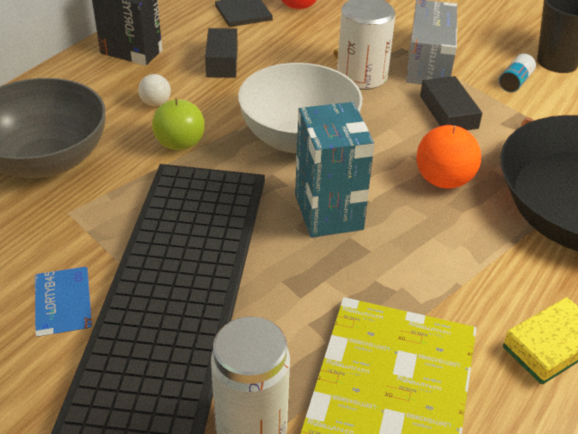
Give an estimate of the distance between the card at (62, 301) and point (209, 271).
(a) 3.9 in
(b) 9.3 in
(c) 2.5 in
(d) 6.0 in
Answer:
d
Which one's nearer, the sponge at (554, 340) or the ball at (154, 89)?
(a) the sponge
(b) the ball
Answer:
a
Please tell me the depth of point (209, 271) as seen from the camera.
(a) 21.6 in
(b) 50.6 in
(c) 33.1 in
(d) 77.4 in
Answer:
c
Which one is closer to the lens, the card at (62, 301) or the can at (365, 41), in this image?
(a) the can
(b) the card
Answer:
b
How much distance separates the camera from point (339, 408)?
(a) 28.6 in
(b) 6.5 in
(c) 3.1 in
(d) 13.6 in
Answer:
a
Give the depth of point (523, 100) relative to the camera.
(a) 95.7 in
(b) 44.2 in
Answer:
b
